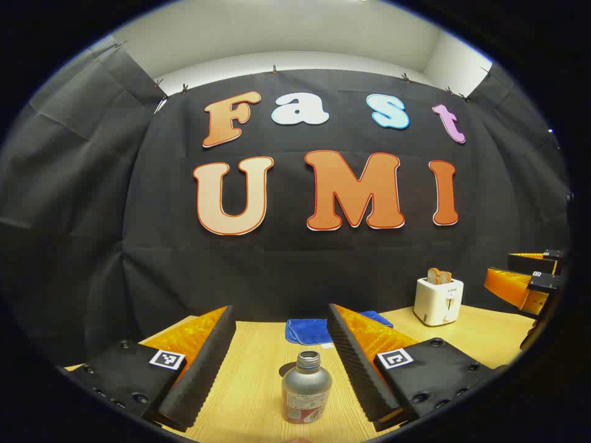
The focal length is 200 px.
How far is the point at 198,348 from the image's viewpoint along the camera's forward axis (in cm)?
7.3

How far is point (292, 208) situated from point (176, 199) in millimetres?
442

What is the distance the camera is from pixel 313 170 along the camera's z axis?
2.234 ft

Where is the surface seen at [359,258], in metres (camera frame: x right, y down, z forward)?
(0.231, 0.146, 0.666)

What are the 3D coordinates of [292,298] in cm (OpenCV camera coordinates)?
(-0.6, 31.0, 64.8)

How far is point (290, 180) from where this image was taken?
67.3cm

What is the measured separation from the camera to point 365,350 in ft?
0.251

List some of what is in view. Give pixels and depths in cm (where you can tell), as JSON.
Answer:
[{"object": "table", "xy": [254, 381]}, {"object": "silver water bottle", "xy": [306, 387]}, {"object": "white toaster", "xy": [439, 300]}, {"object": "folded blue cloth", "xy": [309, 330], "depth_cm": 53.3}]

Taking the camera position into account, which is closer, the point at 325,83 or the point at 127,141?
the point at 127,141

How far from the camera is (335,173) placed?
675 millimetres

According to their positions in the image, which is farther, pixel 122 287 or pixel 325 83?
pixel 325 83

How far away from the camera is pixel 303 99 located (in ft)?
2.365

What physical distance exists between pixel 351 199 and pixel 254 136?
1.491 ft

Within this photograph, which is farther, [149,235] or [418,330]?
[149,235]

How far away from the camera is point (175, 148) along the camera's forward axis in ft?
2.237

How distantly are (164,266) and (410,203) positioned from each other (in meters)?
0.984

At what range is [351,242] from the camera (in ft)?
2.186

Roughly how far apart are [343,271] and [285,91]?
912 mm
